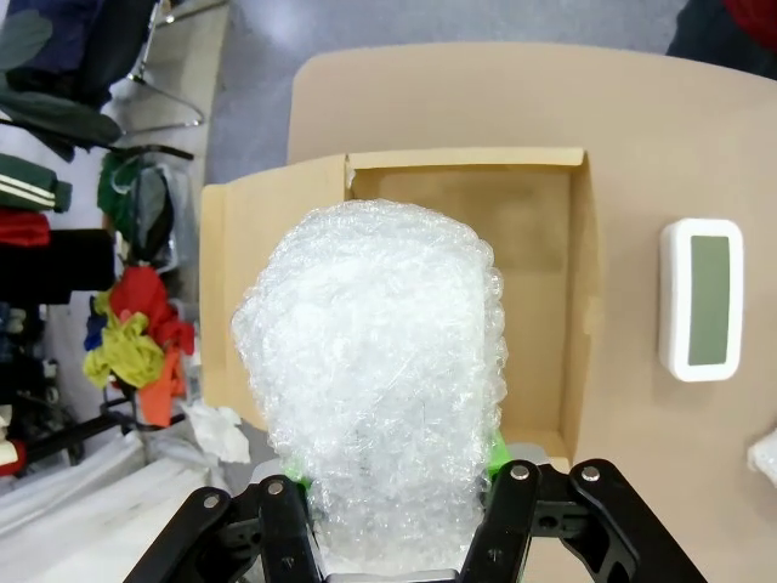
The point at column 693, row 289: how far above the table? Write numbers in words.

Five centimetres.

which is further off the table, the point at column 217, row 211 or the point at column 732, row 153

The point at column 217, row 211.

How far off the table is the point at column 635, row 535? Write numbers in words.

Thirty-two centimetres.

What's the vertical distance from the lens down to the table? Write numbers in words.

Forty-one centimetres.

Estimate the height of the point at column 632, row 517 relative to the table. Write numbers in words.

Thirty-two centimetres.

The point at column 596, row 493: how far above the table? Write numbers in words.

Thirty-one centimetres.

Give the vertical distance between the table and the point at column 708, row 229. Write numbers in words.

Five centimetres.

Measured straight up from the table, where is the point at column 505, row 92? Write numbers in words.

Zero centimetres.

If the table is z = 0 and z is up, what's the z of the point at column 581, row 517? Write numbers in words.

Thirty-one centimetres.

